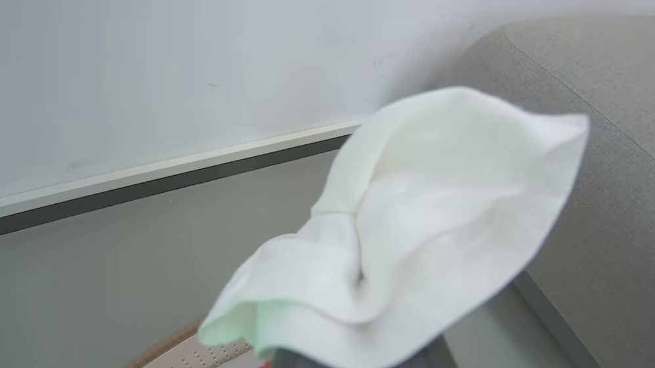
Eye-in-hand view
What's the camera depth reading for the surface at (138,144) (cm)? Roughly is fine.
It's roughly 50cm from the lens.

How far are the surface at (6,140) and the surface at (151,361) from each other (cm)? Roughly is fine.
Looks like 34cm.

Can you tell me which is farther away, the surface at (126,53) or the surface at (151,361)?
The surface at (126,53) sits farther back.

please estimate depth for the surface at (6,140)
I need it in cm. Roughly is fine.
Its depth is about 41cm.

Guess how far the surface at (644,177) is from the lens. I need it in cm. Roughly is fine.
Estimated at 32cm.

